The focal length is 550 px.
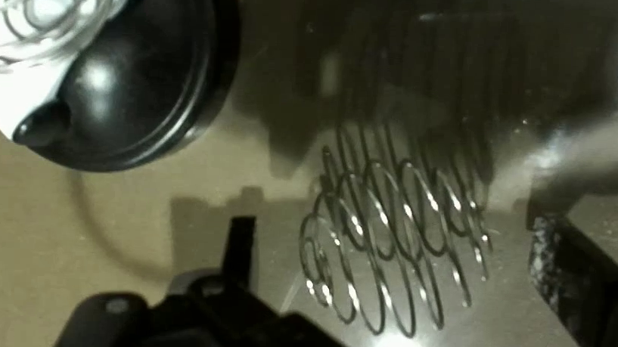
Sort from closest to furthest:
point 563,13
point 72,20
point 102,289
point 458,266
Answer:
point 72,20, point 563,13, point 458,266, point 102,289

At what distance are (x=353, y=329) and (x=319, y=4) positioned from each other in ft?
0.373

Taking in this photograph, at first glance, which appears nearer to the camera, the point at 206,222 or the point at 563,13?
the point at 563,13

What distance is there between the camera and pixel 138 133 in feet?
0.589

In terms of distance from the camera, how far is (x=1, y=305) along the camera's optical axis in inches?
9.21

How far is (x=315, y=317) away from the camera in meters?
0.203

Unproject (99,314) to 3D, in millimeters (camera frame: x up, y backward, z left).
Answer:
(-27, -104, 40)

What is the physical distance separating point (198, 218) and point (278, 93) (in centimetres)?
5.6

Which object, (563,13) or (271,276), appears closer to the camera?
(563,13)

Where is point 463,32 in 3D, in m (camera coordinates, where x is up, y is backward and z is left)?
(0.043, -0.173, -0.047)

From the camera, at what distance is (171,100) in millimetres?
175

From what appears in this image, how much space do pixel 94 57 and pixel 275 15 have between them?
59mm

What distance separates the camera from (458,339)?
0.630 ft

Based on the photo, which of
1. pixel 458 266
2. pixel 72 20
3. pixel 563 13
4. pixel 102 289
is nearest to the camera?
pixel 72 20

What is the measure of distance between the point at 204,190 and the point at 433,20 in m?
0.098

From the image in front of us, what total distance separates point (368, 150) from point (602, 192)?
7.3 centimetres

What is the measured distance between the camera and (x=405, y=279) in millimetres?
192

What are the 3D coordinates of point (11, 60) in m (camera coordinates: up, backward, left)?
(0.028, -0.138, 0.075)

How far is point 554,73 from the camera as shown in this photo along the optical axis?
17.0cm

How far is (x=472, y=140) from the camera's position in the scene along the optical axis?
17.8 cm

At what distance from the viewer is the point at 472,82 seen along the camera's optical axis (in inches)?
6.90

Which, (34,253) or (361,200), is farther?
(34,253)
